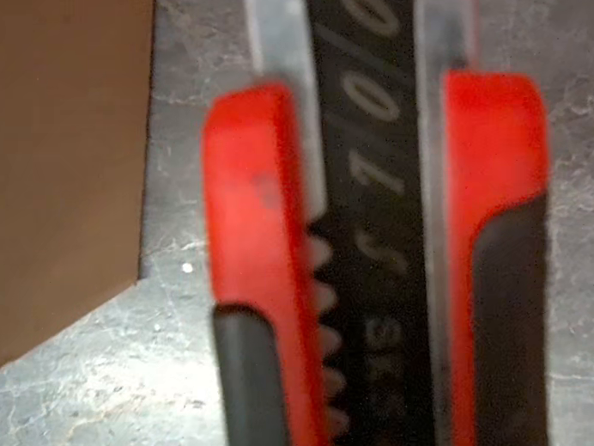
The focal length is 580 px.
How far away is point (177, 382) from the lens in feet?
0.686

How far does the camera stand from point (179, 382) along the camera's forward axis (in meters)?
0.209

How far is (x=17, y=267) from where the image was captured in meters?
0.142

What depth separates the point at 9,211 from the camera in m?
0.137

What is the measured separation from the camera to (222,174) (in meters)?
0.051

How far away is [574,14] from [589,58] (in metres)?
0.013

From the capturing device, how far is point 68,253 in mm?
162

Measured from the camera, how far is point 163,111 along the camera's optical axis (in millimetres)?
192

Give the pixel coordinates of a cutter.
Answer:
[377,277]

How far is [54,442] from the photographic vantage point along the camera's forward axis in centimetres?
22.3

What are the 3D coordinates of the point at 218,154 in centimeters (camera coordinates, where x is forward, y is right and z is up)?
(5.1, -0.6, 0.5)

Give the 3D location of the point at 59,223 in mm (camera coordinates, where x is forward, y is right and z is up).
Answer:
(156, -56, 0)

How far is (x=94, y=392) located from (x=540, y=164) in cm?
19.9
